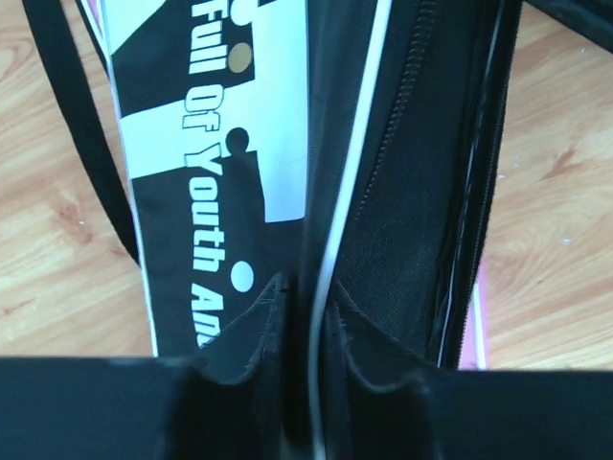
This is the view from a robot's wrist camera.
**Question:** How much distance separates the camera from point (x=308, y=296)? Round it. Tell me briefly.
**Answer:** About 12 cm from the camera.

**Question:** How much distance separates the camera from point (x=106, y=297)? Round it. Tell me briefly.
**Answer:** About 24 cm from the camera.

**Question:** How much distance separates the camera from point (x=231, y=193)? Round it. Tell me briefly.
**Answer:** About 18 cm from the camera.

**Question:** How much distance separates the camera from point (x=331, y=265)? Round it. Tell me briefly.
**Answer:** About 12 cm from the camera.

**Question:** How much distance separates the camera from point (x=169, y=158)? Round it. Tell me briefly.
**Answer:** About 20 cm from the camera.

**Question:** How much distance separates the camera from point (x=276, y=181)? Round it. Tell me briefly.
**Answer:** About 16 cm from the camera.

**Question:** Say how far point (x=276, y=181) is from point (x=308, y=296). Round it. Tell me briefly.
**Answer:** Roughly 6 cm in a straight line.

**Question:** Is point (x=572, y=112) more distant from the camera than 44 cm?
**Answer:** No.

